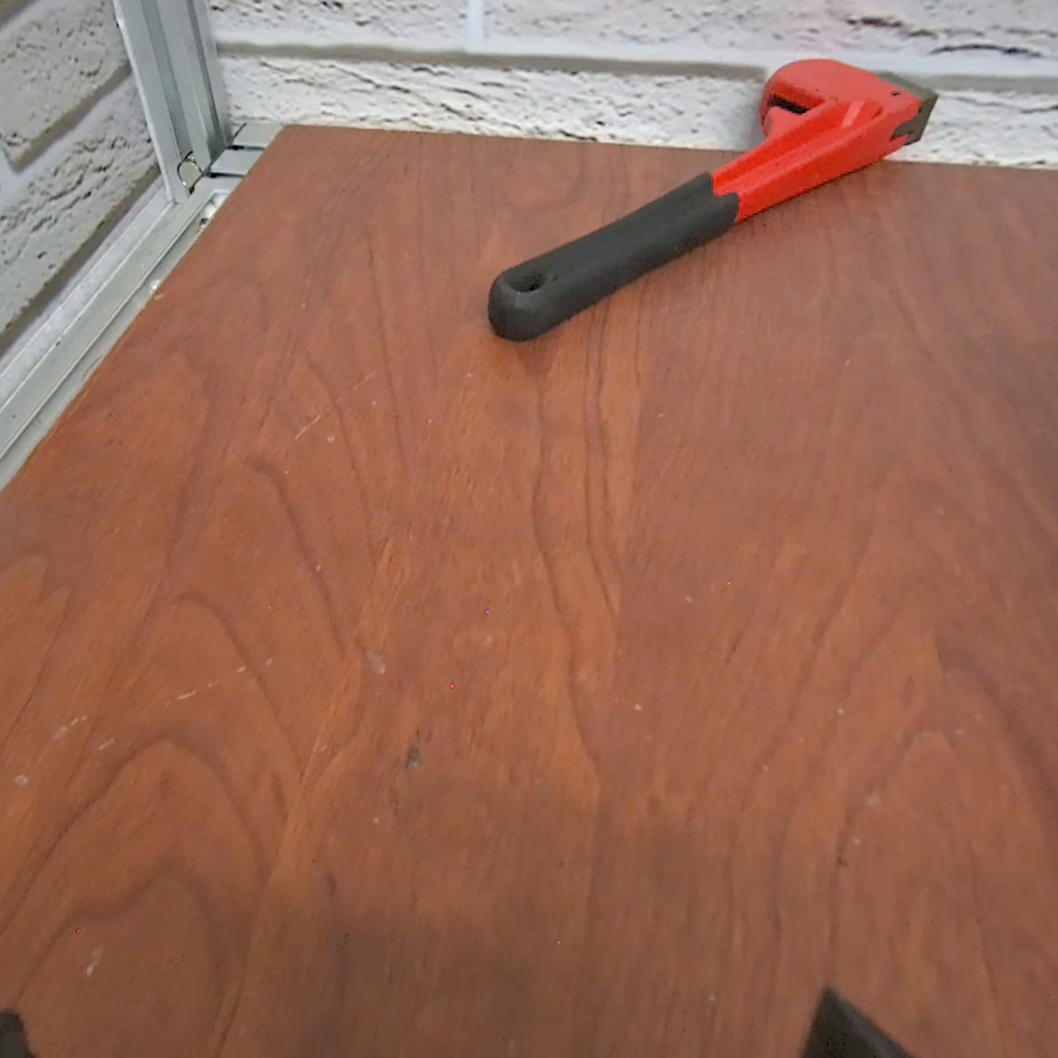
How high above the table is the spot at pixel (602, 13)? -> around 3.5 centimeters
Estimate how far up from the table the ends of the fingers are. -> around 5.8 centimeters
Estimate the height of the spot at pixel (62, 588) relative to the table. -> around 0.0 centimeters
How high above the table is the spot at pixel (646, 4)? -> around 3.9 centimeters
